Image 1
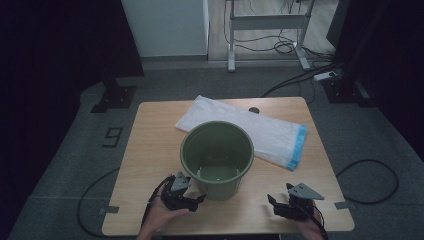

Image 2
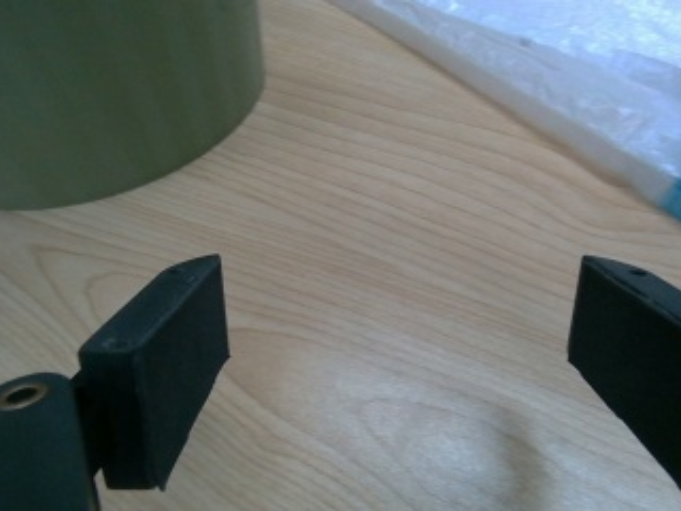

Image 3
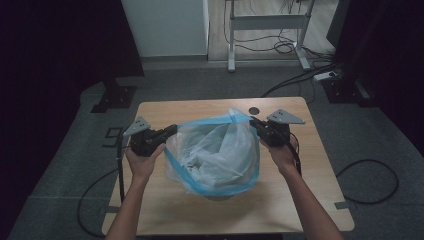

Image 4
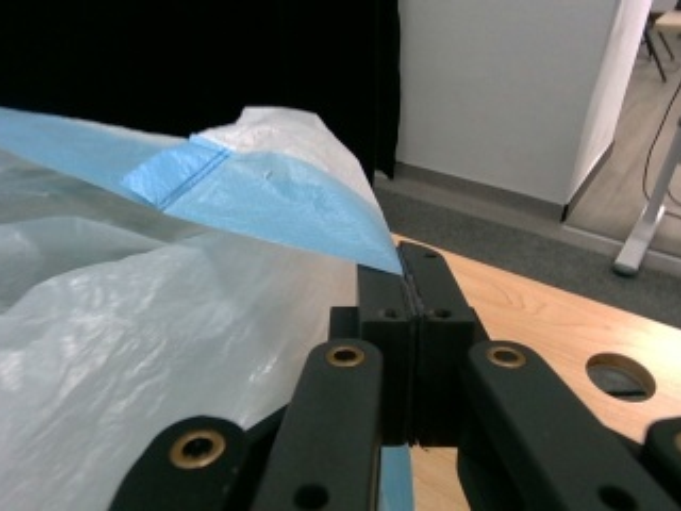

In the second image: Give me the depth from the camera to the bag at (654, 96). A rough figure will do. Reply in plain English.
The depth is 165 mm.
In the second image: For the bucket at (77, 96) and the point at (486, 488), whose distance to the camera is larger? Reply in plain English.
That's the bucket at (77, 96).
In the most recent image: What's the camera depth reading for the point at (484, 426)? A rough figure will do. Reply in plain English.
Close to 62 mm.
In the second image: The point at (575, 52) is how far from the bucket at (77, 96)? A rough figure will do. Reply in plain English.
188 mm
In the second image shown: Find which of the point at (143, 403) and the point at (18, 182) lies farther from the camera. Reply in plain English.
The more distant is the point at (18, 182).
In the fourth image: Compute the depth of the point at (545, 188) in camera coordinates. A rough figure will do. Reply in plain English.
Looks like 1675 mm.
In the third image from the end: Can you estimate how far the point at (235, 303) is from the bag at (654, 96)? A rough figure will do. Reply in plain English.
Best guess: 167 mm.
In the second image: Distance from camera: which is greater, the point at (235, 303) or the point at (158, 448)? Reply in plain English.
It would be the point at (235, 303).
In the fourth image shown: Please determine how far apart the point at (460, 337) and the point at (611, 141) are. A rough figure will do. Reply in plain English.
Best guess: 2386 mm.
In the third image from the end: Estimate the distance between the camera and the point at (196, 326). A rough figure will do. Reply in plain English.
Looks like 84 mm.
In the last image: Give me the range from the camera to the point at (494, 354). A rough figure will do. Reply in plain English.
That's 71 mm.
